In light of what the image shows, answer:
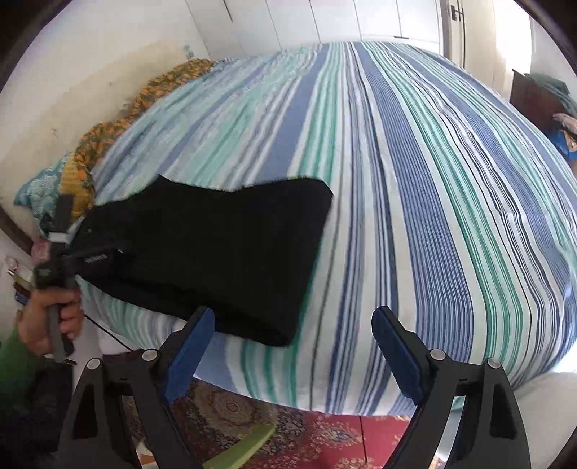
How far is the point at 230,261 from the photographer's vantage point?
0.22 meters

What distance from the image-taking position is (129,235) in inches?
11.94

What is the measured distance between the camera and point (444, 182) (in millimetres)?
233

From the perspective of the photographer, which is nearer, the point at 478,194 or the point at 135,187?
the point at 478,194

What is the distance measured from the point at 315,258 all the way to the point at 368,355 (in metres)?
0.10

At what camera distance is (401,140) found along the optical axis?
295 mm

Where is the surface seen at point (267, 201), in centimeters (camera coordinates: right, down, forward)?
(-2.9, -5.5, 25.7)

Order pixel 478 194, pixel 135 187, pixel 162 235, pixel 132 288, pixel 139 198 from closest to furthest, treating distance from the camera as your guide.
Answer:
pixel 478 194 < pixel 132 288 < pixel 162 235 < pixel 139 198 < pixel 135 187

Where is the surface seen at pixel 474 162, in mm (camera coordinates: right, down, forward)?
(283, -132, 238)

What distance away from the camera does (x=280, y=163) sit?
32.9 cm

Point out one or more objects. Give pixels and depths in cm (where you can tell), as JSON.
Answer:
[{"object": "red patterned rug", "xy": [307, 433], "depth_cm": 45.5}, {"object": "pants", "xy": [216, 253], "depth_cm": 23.5}, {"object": "orange patterned blanket", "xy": [108, 134]}]

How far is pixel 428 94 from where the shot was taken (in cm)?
37.0

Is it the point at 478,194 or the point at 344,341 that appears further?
the point at 478,194

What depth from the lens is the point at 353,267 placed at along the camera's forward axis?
19.2 centimetres

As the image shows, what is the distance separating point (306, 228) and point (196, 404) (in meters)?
0.71

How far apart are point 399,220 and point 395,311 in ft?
0.34

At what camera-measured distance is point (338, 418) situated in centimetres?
46.4

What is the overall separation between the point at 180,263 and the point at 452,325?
0.28m
